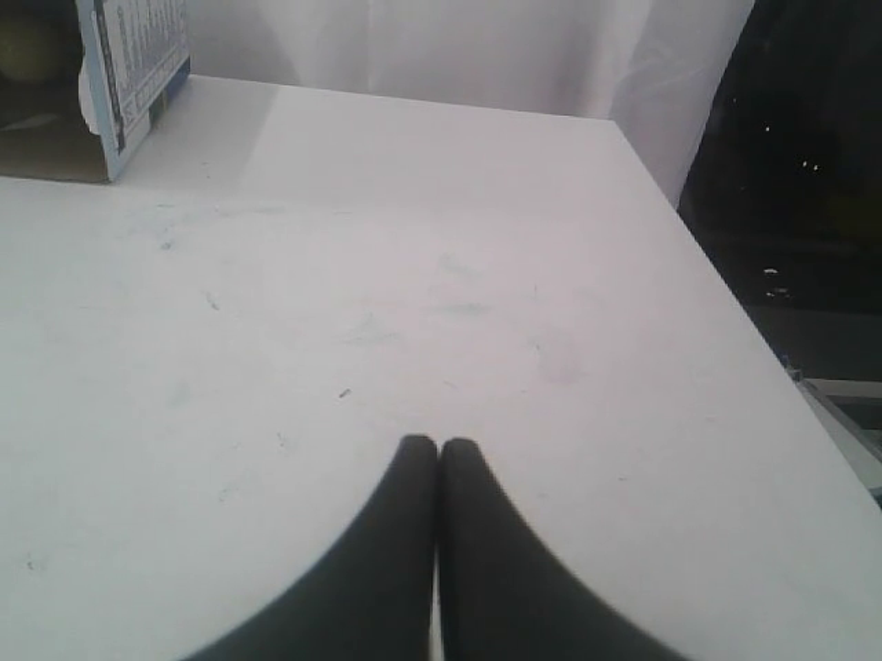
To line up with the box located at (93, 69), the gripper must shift left.
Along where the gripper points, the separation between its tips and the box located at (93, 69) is thirty-three centimetres.
